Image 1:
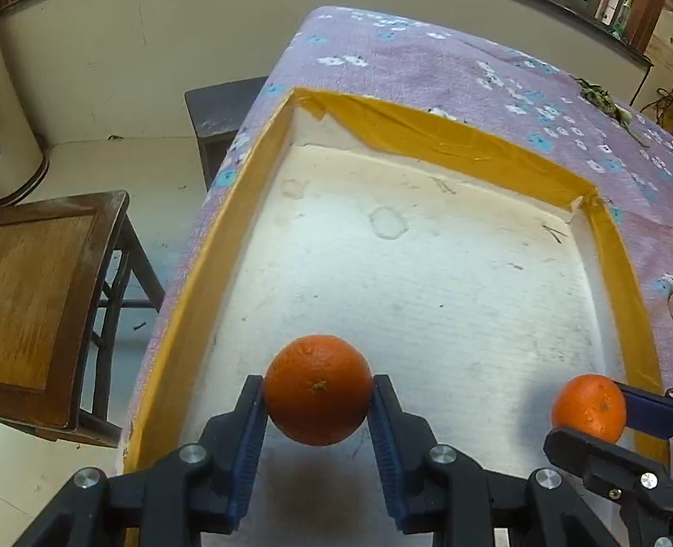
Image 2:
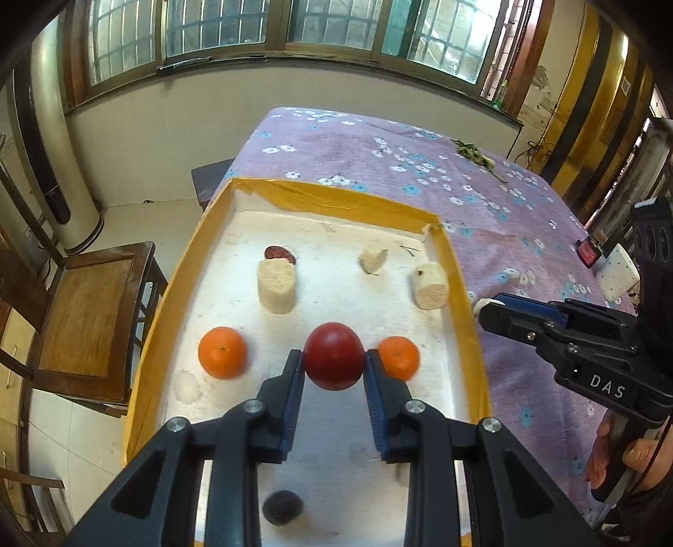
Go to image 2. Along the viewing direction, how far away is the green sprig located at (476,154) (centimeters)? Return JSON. {"estimate_cm": 50.1}
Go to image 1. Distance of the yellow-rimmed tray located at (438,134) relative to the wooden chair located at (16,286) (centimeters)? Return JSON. {"estimate_cm": 65.1}
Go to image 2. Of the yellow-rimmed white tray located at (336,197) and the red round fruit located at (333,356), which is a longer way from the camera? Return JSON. {"estimate": "yellow-rimmed white tray"}
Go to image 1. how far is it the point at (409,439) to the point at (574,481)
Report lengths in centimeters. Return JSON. {"estimate_cm": 11.5}
